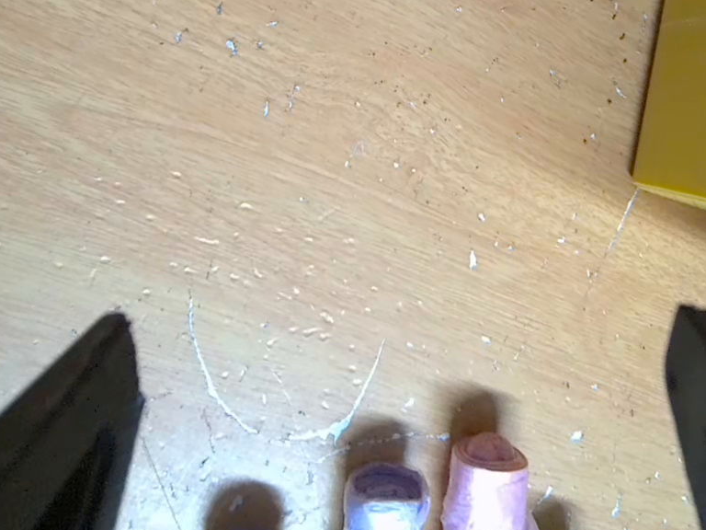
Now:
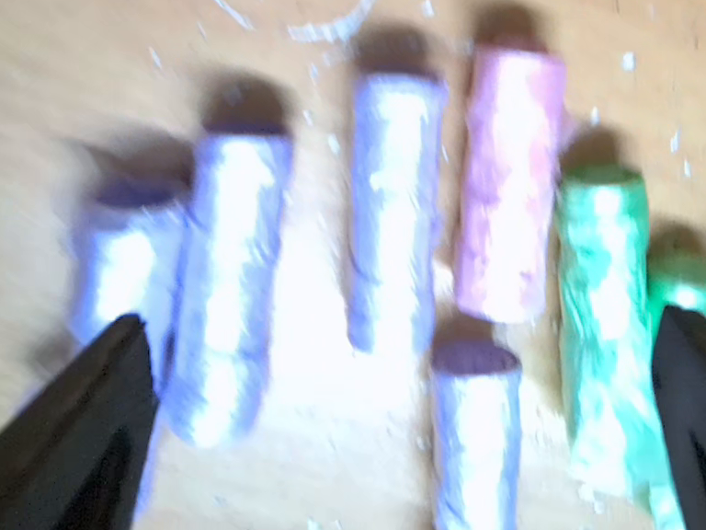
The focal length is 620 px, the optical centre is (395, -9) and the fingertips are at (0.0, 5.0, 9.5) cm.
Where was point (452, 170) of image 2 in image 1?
out of view
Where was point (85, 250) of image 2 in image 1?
out of view
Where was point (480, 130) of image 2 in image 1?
out of view
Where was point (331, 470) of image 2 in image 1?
out of view
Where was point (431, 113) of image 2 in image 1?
[415, 525]
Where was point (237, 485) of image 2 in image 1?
out of view
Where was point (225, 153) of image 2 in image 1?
out of view
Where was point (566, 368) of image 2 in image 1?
out of view
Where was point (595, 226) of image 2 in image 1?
out of view
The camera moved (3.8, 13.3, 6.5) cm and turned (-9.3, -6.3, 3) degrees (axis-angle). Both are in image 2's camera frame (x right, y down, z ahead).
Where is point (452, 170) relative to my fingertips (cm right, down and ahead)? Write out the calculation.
Same point in image 1: out of view, so can't triangulate
Depth by eye ≈ 27.6 cm
Right of the camera ≈ 2.6 cm
Down from the camera ≈ 7.5 cm
From the fingertips = (right, down, depth) - fingertips = (2.6, 7.5, 27.6) - (0.0, 5.0, 9.5) = (2.6, 2.5, 18.1) cm
Would closing now pinch that exact spot? no
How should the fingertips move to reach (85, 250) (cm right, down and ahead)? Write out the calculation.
Same point in image 1: out of view, so can't triangulate
Depth by eye ≈ 21.9 cm
Right of the camera ≈ -11.0 cm
Down from the camera ≈ 8.6 cm
From the fingertips = (right, down, depth) - fingertips = (-11.0, 8.6, 21.9) - (0.0, 5.0, 9.5) = (-11.0, 3.6, 12.4) cm
Would closing now pinch that exact spot? no
